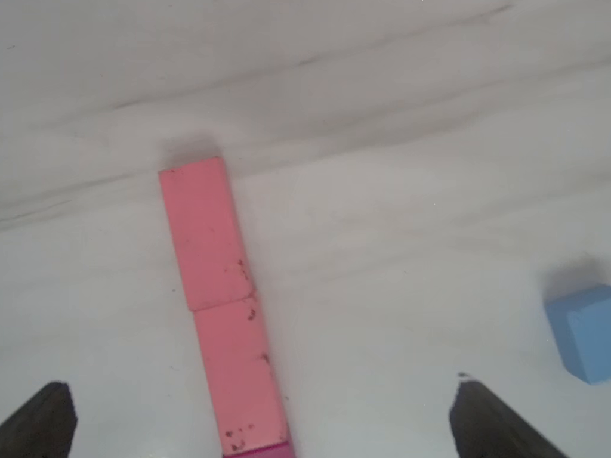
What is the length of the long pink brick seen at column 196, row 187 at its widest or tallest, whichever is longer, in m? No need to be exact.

0.06

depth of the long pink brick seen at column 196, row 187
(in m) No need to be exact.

0.18

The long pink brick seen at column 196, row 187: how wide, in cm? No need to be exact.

3

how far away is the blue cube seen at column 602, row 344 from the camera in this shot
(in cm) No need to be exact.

17

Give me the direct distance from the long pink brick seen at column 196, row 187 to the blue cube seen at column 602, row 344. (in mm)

182

